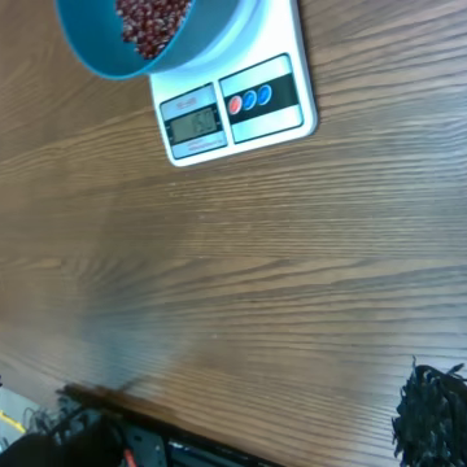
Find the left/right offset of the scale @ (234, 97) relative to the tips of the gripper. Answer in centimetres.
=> Right: 2.4 centimetres
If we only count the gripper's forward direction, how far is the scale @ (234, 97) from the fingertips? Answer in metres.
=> Approximately 0.292 metres
